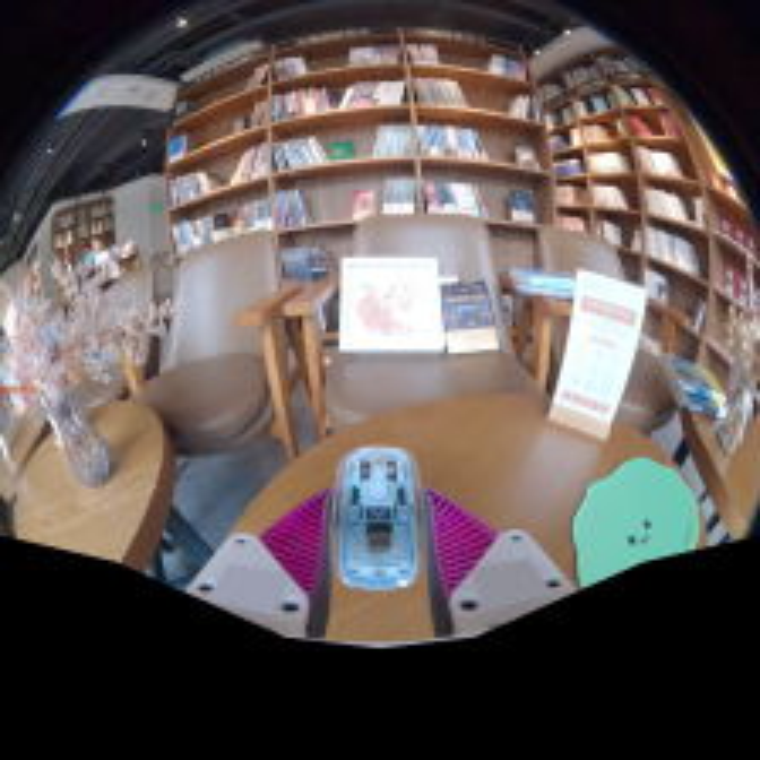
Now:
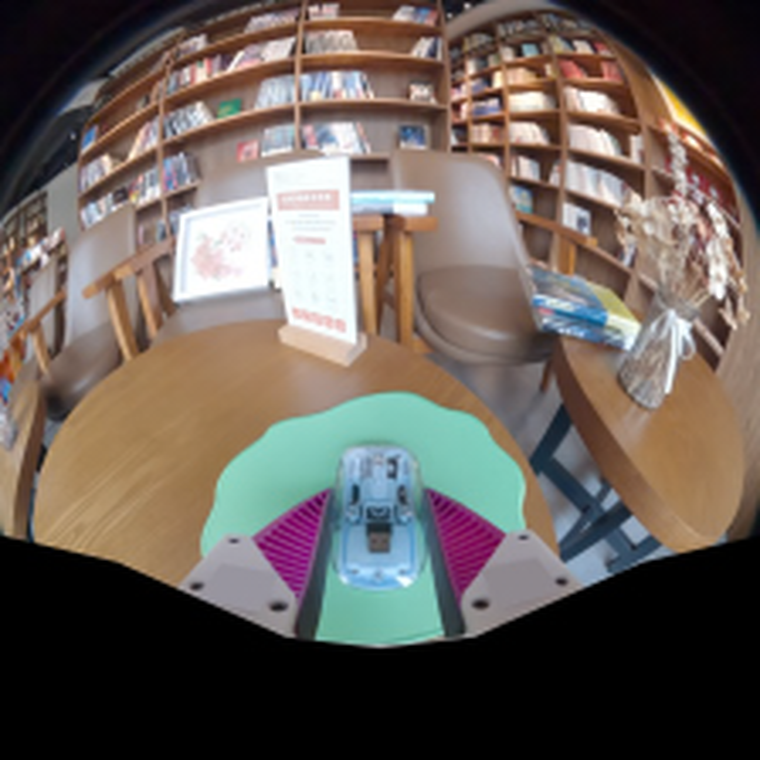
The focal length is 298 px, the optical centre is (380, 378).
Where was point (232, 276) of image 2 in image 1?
[402, 334]
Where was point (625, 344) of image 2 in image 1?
[719, 413]
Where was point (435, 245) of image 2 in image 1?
hidden
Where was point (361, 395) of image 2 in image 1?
[622, 460]
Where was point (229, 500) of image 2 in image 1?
[585, 544]
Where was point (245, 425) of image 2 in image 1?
[567, 488]
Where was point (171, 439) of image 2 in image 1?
[503, 506]
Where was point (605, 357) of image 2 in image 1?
[711, 425]
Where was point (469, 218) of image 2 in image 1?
hidden
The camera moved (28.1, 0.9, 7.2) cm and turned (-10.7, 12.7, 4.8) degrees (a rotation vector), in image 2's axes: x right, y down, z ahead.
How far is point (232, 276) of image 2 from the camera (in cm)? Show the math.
In image 1: (402, 334)
Lens distortion: too large to triangulate
Depth ~ 72.2 cm
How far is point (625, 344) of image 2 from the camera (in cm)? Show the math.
In image 1: (719, 413)
Lens distortion: too large to triangulate
Depth ~ 36.9 cm
